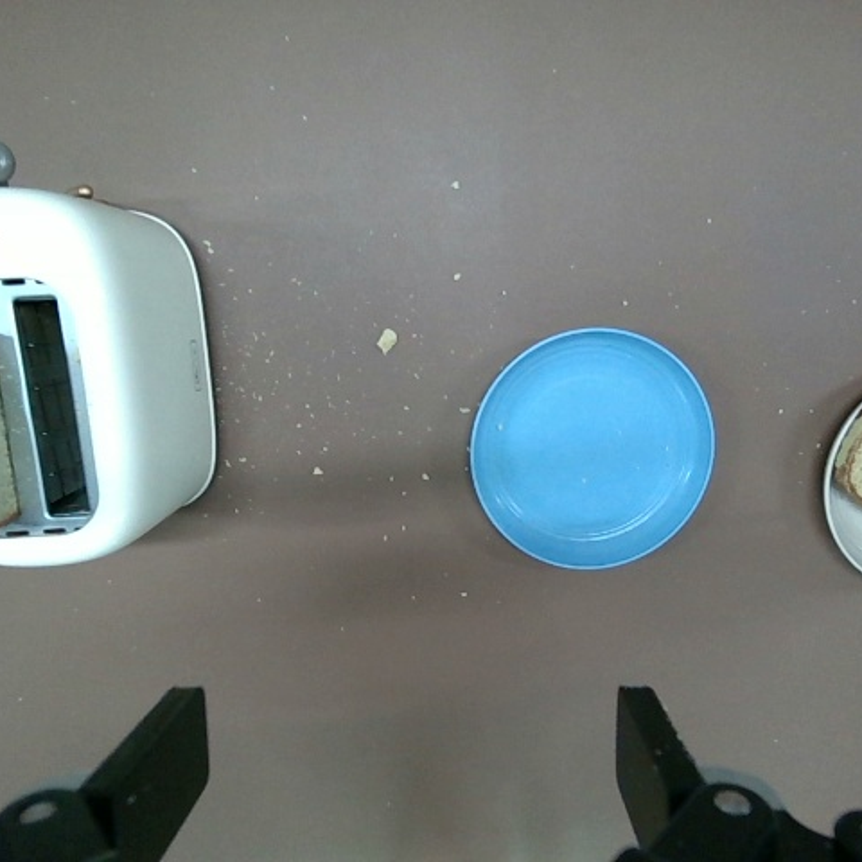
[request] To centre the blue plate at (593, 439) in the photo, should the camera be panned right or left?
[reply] Right
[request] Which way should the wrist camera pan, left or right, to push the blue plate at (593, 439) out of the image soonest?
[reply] Left
